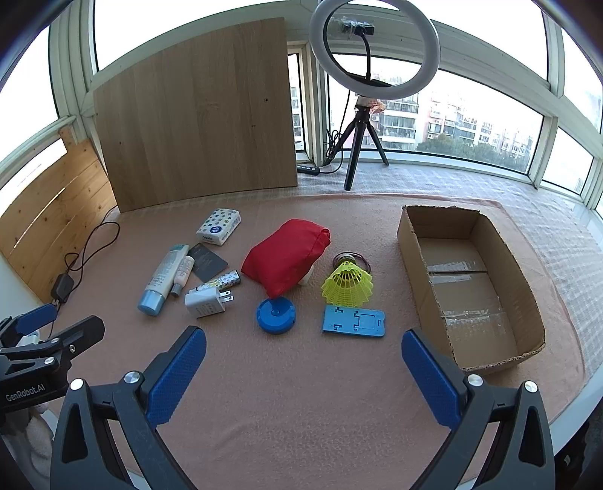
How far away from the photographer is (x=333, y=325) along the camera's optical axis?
279 mm

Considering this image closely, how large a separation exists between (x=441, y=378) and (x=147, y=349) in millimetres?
356

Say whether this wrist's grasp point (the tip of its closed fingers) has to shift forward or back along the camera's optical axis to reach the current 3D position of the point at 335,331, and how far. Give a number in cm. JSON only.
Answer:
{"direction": "forward", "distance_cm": 14.4}

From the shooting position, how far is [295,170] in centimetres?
51.4

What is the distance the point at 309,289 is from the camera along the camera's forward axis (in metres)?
0.328

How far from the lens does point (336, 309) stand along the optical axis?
0.295 m

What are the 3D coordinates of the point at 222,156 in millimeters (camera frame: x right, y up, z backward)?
(-190, 245, -485)

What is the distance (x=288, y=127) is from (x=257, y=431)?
0.534 metres

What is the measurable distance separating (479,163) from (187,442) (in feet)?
3.571

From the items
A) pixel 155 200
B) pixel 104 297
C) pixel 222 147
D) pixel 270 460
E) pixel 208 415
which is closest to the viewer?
pixel 270 460

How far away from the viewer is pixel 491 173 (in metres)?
0.610

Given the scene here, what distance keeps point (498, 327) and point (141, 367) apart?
1.701 feet

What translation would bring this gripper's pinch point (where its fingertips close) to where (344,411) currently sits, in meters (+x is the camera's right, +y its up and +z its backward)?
(0.043, -0.125, -0.081)

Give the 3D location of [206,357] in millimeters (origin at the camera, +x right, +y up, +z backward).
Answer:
(-125, -124, -264)

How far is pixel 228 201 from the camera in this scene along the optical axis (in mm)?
516

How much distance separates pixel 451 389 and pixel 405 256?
0.305 metres

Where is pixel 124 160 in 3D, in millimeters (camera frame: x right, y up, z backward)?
(-495, 279, -456)

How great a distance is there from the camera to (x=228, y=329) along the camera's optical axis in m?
0.291

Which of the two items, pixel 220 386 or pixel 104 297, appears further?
pixel 104 297

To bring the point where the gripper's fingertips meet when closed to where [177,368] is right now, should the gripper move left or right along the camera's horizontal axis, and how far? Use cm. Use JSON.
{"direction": "left", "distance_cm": 5.0}

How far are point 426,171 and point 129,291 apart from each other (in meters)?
0.812

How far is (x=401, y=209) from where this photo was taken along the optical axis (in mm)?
452

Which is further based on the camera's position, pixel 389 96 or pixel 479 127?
pixel 479 127

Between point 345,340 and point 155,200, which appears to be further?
point 155,200

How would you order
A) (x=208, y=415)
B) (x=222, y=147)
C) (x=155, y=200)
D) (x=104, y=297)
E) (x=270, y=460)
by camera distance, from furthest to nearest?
(x=155, y=200)
(x=222, y=147)
(x=104, y=297)
(x=208, y=415)
(x=270, y=460)

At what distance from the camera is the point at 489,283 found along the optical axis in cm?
29.3

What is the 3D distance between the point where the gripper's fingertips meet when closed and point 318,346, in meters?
0.155
